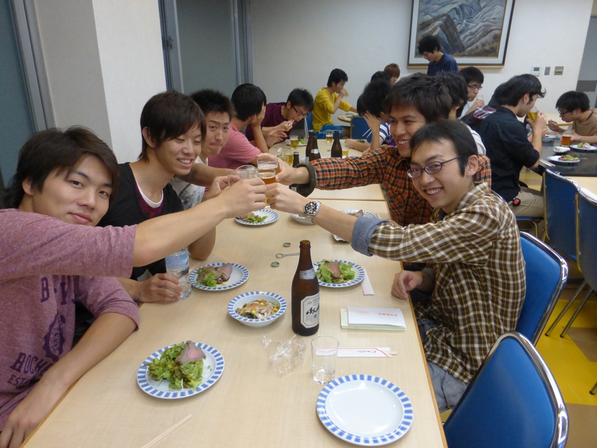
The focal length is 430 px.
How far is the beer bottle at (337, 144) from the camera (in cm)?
294.6
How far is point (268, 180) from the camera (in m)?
1.38
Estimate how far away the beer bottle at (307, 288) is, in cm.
122.1
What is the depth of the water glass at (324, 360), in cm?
105.6
